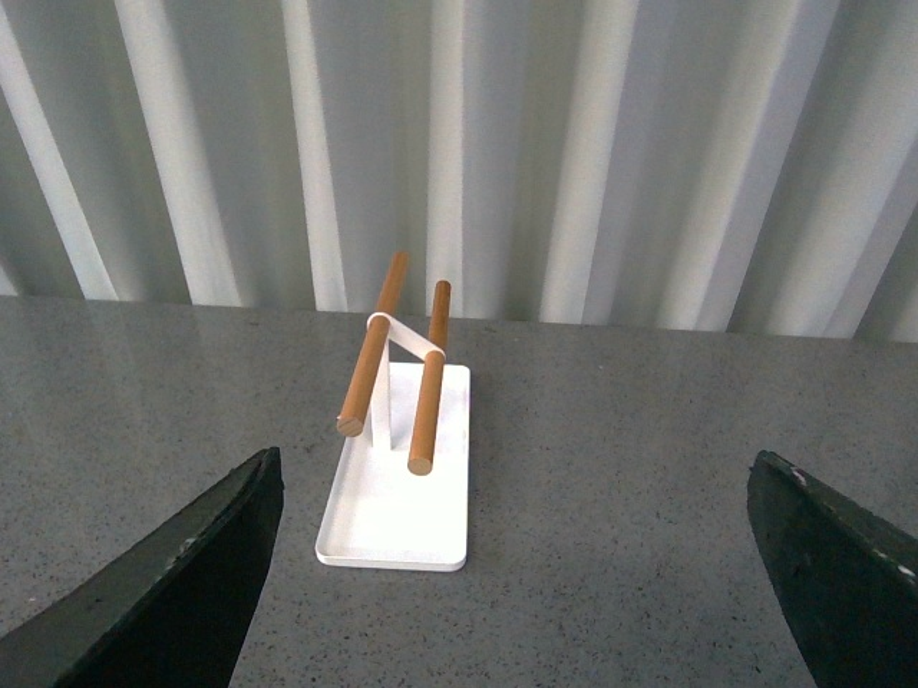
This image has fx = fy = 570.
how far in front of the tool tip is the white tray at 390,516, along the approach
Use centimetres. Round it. 24
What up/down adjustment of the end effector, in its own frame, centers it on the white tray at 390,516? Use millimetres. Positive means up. -258
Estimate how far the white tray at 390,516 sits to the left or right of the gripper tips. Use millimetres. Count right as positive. -59
